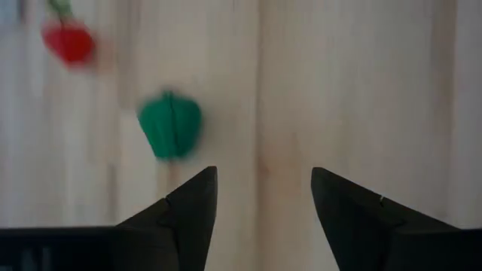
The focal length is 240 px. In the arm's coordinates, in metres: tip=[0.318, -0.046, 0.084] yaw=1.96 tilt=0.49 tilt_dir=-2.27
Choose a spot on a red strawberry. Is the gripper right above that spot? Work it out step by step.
Red strawberry: at (69, 41)
Going straight down, the gripper lands at: (283, 169)
Error right in the image ~ -0.189 m
Error up in the image ~ 0.116 m
Image right, in the arm's axes = (cos(yaw), sin(yaw)) = (cos(1.96), sin(1.96)) = (-0.379, 0.925)
Image up, in the arm's axes = (-sin(yaw), cos(yaw)) = (-0.925, -0.379)
Move = error right * image right + error up * image up = -0.189 * (-0.379, 0.925) + 0.116 * (-0.925, -0.379) = (-0.036, -0.219) m
Target = tip + move = (0.318, -0.046) + (-0.036, -0.219) = (0.282, -0.265) m
Distance to move = sqrt((-0.036)**2 + (-0.219)**2) = 0.222 m
Lined up (within 0.02 m)? 0.222 >= 0.02, so no
